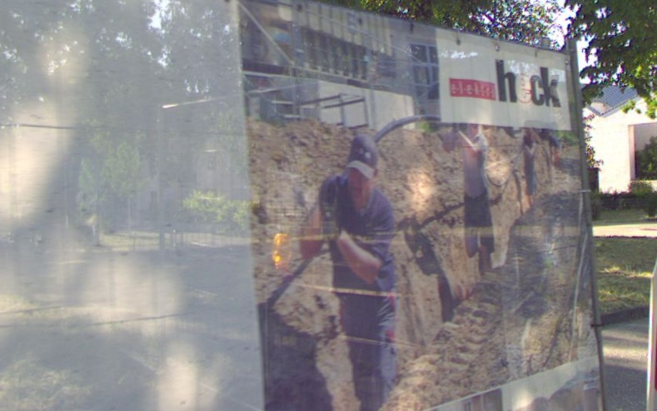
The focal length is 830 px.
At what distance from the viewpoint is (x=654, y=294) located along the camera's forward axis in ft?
34.9

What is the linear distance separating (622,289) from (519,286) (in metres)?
1.23

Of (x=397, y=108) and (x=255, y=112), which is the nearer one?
(x=255, y=112)

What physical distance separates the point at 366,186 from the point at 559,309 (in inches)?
304

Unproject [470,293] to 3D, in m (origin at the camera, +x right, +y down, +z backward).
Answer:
(1.77, 1.06, -10.67)

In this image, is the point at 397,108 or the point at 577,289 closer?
the point at 397,108

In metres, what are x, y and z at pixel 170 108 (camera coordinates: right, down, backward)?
(-0.35, -0.21, -1.81)

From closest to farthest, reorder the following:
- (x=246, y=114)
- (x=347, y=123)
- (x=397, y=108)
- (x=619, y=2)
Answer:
(x=246, y=114), (x=347, y=123), (x=397, y=108), (x=619, y=2)

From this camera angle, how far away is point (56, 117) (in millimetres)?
1498

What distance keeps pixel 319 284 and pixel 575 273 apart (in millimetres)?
6032

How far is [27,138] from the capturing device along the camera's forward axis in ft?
4.65

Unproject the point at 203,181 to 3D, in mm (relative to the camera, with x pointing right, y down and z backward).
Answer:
(-269, -51, -1754)

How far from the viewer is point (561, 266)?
1351 cm

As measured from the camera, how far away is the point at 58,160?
4.87 feet

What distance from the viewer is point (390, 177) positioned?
7.17ft

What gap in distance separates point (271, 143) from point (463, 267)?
38.8 feet

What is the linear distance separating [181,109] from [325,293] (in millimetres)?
6165

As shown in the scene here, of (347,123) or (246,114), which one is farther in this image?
(347,123)

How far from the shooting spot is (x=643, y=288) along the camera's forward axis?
10.8 metres

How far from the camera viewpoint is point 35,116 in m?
1.46

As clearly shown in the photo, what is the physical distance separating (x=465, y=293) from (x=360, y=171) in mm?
8830

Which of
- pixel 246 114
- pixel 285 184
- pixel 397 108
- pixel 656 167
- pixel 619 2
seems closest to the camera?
pixel 246 114

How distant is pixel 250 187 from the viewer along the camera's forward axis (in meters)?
1.98
